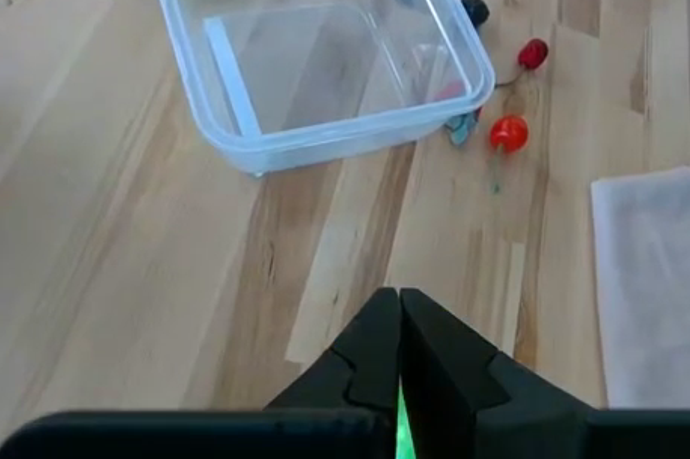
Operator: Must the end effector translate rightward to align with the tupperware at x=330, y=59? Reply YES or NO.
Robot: NO
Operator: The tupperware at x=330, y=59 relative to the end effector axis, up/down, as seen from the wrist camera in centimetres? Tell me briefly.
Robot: A correction of 5.0 cm up.
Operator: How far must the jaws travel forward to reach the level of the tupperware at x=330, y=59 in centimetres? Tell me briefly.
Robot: 26.0 cm more.
